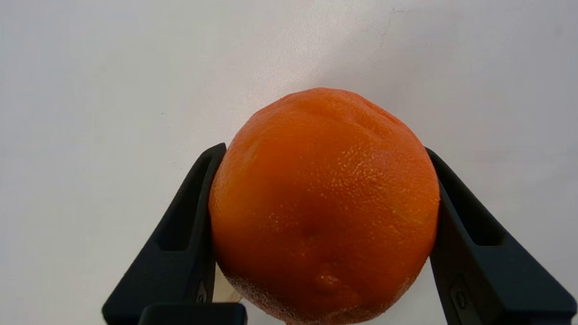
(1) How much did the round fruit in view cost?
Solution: I can't tell what the fruit cost from a photo.
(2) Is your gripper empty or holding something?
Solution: Holding something
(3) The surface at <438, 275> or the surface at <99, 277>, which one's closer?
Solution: the surface at <438, 275>
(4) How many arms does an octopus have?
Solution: Eight arms
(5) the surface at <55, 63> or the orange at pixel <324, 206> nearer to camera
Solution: the orange at pixel <324, 206>
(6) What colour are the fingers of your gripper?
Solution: The gripper's fingers are black.
